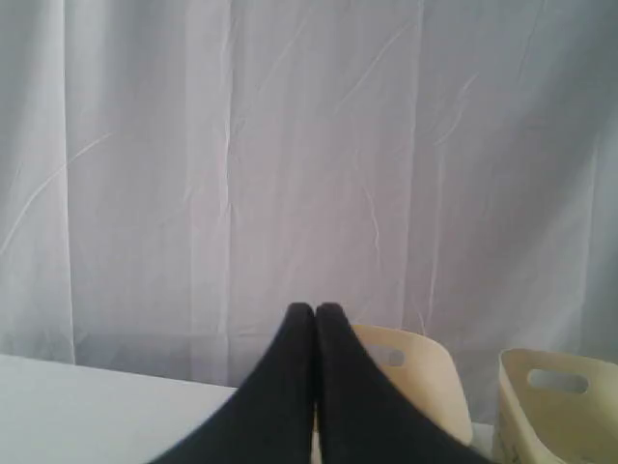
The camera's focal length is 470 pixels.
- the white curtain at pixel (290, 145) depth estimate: 72.1 cm
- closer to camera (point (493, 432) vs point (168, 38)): point (493, 432)
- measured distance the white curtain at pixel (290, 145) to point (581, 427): 56.0 cm
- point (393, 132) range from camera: 70.1 cm
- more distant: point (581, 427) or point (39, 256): point (39, 256)
